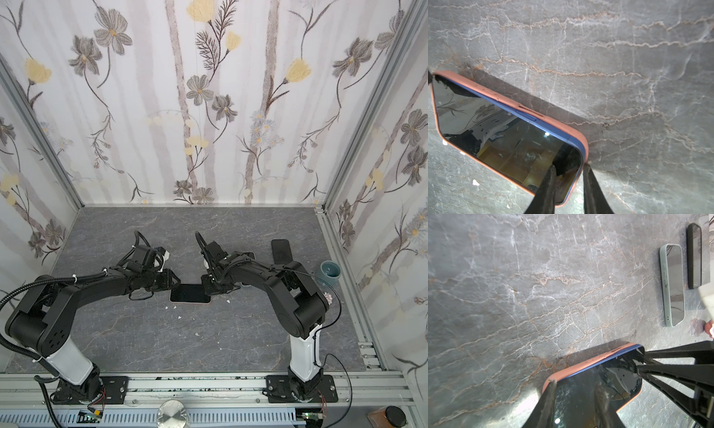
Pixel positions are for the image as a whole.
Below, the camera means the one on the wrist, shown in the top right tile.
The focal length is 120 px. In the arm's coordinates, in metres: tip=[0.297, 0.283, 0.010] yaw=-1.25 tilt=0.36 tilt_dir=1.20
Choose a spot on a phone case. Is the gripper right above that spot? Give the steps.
Phone case: pixel (496, 96)
Spot straight below the gripper: (567, 171)
Gap right in the image: about -0.058 m
Gap up in the image: about 0.053 m
Image right, in the arm's axes = (cos(yaw), sin(yaw)) = (cos(-1.25), sin(-1.25)) = (0.315, -0.949)
Image up, in the arm's axes = (-sin(yaw), cos(yaw)) = (0.949, 0.315)
Move = gap right * image right + gap up * image up = -0.058 * (0.315, -0.949) + 0.053 * (0.949, 0.315) = (0.032, 0.072) m
New position = tip + move = (0.297, 0.283) + (0.032, 0.072) = (0.329, 0.355) m
Distance to move = sqrt(0.032^2 + 0.072^2) = 0.079 m
Lined up (within 0.02 m)? 0.079 >= 0.02, so no
